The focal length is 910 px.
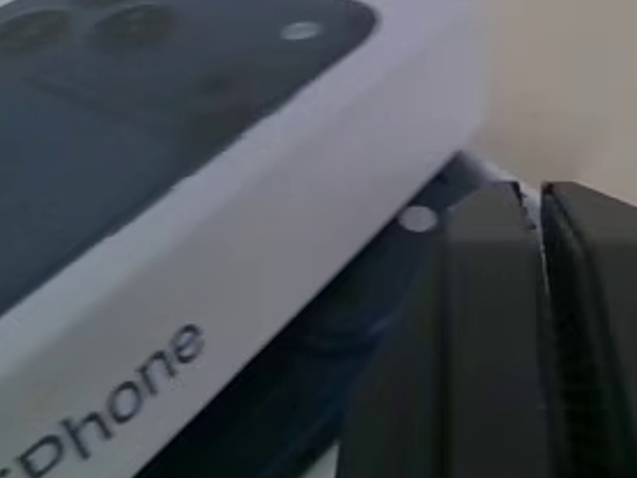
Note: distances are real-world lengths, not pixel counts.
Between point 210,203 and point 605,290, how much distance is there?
0.059 meters

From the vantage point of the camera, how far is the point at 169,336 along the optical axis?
11.4 centimetres

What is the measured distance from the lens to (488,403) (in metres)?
0.062

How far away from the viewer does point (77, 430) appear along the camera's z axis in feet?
0.358

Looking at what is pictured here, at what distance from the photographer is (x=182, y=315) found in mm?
115

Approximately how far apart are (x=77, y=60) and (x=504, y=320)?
0.111 metres

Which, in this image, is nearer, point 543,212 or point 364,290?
point 543,212

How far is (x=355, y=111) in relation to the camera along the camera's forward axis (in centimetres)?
13.6

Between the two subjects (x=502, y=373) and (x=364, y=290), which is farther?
(x=364, y=290)

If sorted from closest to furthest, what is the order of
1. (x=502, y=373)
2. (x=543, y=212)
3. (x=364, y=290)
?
(x=502, y=373), (x=543, y=212), (x=364, y=290)

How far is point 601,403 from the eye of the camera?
0.207ft

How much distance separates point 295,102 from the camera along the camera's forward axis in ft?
0.446

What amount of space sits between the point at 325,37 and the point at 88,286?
0.065 metres

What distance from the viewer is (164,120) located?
0.445 feet

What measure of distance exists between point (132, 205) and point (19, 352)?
24mm

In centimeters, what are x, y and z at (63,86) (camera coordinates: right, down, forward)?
(-4.1, -2.5, 15.2)

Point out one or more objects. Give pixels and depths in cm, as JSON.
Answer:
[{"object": "phone", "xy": [350, 332], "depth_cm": 13.5}]

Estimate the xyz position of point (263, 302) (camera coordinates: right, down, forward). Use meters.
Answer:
(-0.007, 0.008, 0.126)
